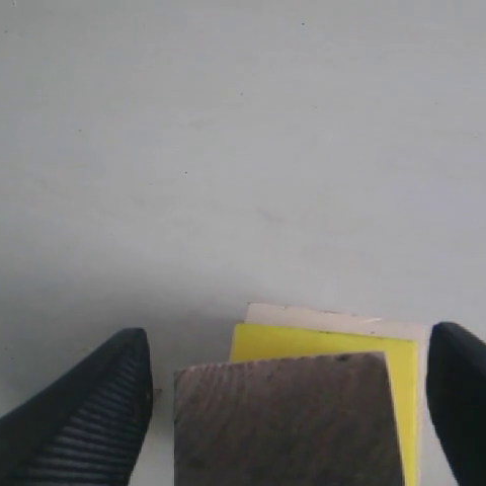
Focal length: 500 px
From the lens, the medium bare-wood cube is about 10.8 centimetres away.
